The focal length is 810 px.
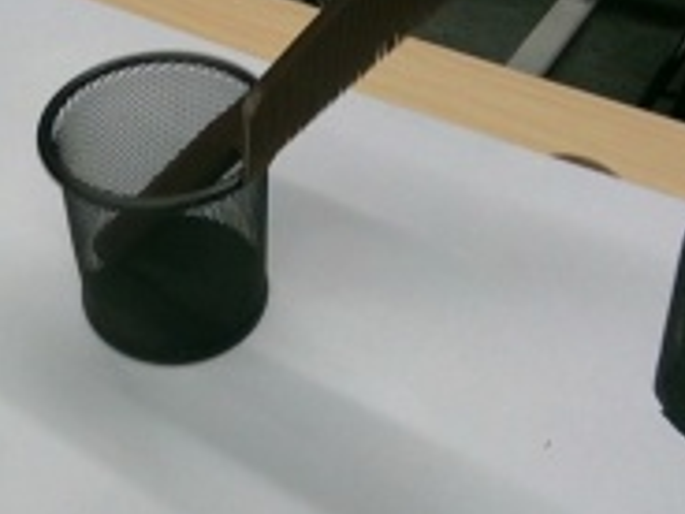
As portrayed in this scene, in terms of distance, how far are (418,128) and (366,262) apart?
10.2 centimetres

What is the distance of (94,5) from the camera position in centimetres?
51.2

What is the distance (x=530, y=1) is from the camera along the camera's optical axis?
1.78 m

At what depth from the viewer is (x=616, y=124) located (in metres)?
0.50

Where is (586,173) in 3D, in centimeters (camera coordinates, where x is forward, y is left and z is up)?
(43.3, -11.9, 4.3)

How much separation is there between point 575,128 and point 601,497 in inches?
9.56

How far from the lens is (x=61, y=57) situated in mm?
469

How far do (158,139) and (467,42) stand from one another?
4.654ft

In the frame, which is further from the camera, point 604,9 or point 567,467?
point 604,9

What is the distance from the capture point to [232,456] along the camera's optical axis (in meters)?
0.31

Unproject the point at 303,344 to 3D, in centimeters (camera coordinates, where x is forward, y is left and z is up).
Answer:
(34.8, 1.8, -3.7)

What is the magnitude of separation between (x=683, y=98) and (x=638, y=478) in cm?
77.1

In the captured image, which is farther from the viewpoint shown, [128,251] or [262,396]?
[262,396]

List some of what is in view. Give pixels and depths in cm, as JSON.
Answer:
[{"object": "cup", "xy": [165, 214], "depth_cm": 26.3}]

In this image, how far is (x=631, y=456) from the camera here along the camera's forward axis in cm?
33.0

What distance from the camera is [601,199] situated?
420 millimetres

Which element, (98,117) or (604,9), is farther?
(604,9)

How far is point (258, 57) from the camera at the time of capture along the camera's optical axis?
485 mm
